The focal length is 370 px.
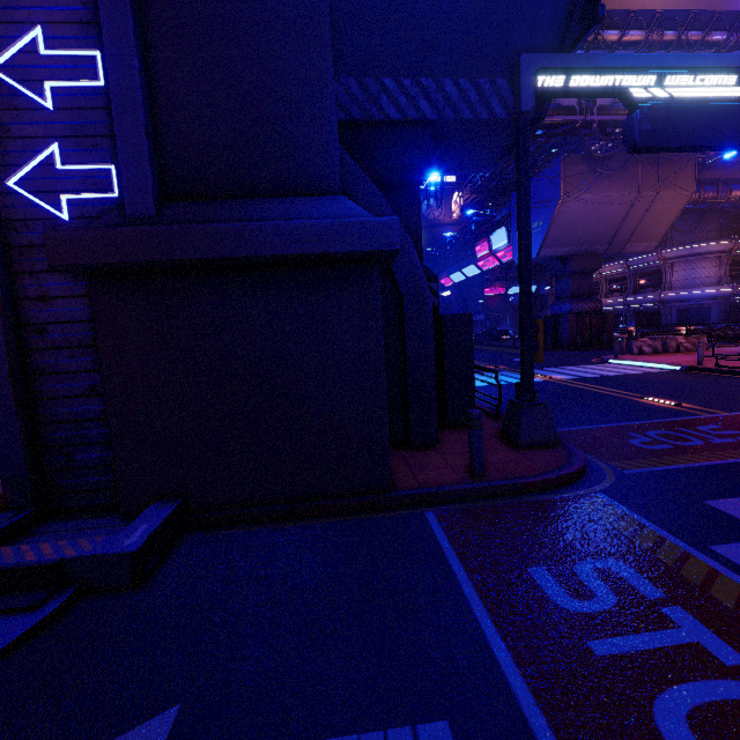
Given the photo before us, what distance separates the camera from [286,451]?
5391mm

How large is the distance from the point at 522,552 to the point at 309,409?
10.6ft

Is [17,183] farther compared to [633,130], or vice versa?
[633,130]

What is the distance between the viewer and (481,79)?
806 centimetres

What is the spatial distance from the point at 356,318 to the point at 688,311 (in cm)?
4963

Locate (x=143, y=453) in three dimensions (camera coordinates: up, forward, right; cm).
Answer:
(-118, 521, -318)

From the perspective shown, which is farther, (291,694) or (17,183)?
(17,183)

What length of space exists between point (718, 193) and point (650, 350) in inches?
704

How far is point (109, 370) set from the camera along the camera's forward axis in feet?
16.6

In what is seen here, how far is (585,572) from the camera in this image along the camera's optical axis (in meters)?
3.84

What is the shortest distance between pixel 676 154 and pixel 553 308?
42.5ft

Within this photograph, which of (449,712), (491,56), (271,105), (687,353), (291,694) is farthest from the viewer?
(687,353)

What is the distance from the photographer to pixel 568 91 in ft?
22.6

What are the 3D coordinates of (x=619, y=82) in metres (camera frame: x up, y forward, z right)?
(5.41, 6.96, 4.69)

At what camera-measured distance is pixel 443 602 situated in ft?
11.6

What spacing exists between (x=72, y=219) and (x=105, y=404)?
8.63 ft

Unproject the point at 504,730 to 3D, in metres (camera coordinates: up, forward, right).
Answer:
(-2.34, 2.41, 0.88)

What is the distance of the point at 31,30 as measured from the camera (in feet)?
16.1

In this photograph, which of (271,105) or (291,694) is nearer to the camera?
(291,694)

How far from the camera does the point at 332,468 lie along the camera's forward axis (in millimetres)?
5480

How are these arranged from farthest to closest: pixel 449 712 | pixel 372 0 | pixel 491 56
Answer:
1. pixel 491 56
2. pixel 372 0
3. pixel 449 712

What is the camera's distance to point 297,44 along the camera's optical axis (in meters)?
5.26

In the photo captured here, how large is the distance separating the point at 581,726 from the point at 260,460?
430cm
